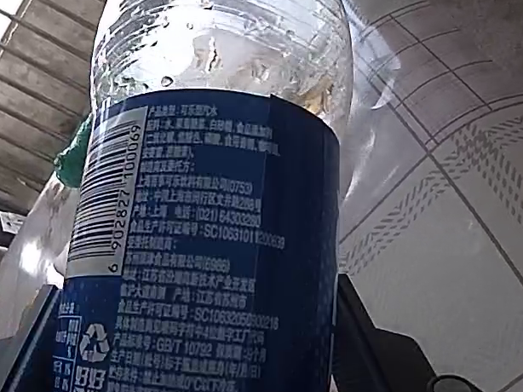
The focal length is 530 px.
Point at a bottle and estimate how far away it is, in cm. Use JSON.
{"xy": [227, 375], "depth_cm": 7.7}
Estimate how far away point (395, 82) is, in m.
0.227
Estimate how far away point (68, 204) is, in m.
0.571
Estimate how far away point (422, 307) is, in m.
0.163
